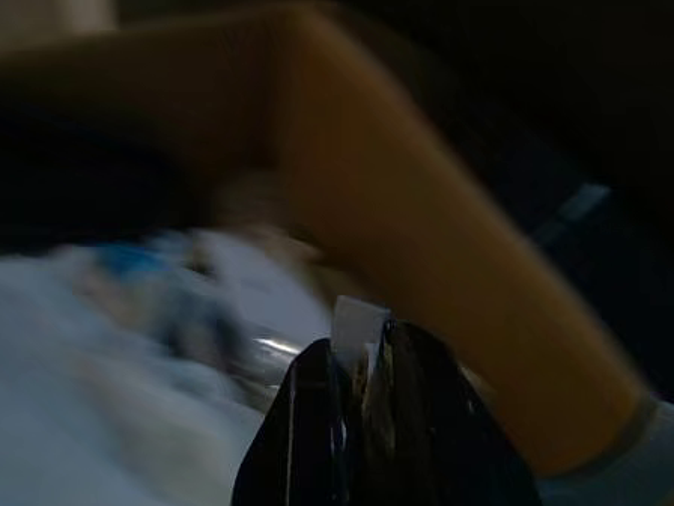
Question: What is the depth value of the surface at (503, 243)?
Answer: I'd estimate 10.5 in.

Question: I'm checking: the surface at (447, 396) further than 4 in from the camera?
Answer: No.

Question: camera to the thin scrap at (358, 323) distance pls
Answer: Depth: 4.2 in.

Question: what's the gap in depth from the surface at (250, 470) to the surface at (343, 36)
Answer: Just about 10.3 in.

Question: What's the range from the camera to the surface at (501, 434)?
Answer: Roughly 3.1 in from the viewpoint.

